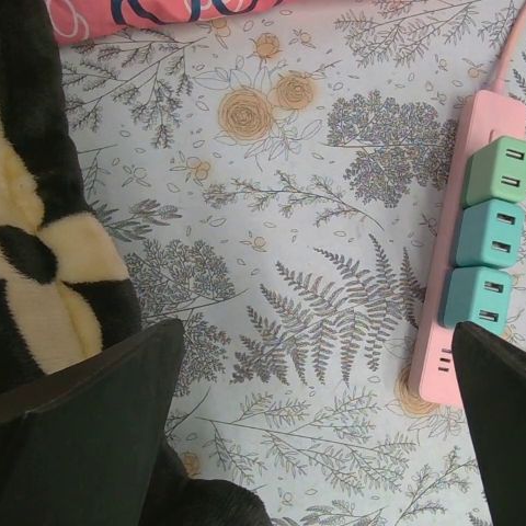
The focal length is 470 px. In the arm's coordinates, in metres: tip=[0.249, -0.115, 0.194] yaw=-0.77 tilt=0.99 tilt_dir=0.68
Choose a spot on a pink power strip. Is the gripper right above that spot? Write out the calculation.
Pink power strip: at (492, 117)
Where the gripper would land: (272, 321)
Offset right in the picture ≈ 0.155 m
Offset up in the picture ≈ 0.149 m
Picture right, in the arm's axes = (cos(yaw), sin(yaw)) = (cos(-0.77), sin(-0.77)) = (0.718, -0.696)
Picture up, in the arm's axes = (-sin(yaw), cos(yaw)) = (0.696, 0.718)
Move = offset right × picture right + offset up × picture up = 0.155 × (0.718, -0.696) + 0.149 × (0.696, 0.718) = (0.215, -0.001) m
Goal = tip + move = (0.249, -0.115) + (0.215, -0.001) = (0.464, -0.116) m
Length of the move = √(0.215² + (-0.001)²) = 0.215 m
Lined up (within 0.02 m)? 0.215 ≥ 0.02, so no
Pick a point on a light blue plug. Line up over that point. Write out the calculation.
Light blue plug: at (479, 285)
Where the gripper would land: (272, 321)
Offset right in the picture ≈ 0.118 m
Offset up in the picture ≈ 0.022 m
Picture right, in the arm's axes = (cos(yaw), sin(yaw)) = (cos(-0.77), sin(-0.77)) = (0.718, -0.696)
Picture up, in the arm's axes = (-sin(yaw), cos(yaw)) = (0.696, 0.718)
Move = offset right × picture right + offset up × picture up = 0.118 × (0.718, -0.696) + 0.022 × (0.696, 0.718) = (0.100, -0.066) m
Goal = tip + move = (0.249, -0.115) + (0.100, -0.066) = (0.349, -0.181) m
Length of the move = √(0.100² + (-0.066)²) = 0.120 m
Lined up to begin with (within 0.02 m)? 0.120 ≥ 0.02, so no
